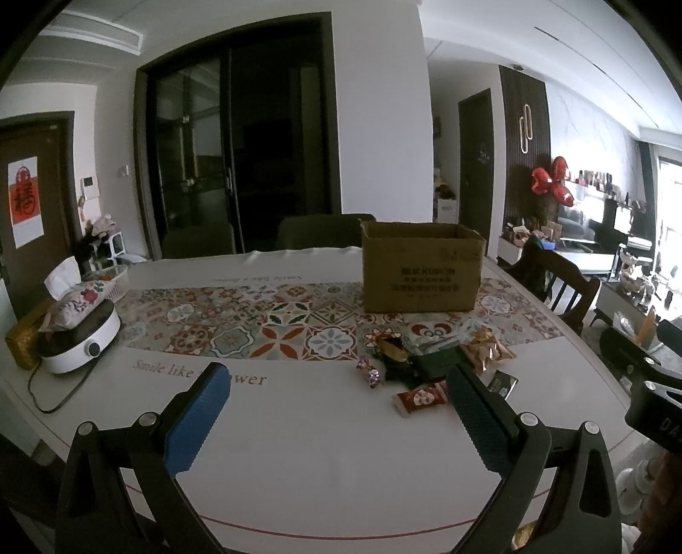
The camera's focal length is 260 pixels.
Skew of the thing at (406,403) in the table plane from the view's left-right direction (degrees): 7 degrees
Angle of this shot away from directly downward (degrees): 67 degrees
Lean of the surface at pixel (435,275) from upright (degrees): 2 degrees
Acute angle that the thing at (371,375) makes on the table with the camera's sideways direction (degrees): 70 degrees
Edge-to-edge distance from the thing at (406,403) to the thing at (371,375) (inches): 1.4 in
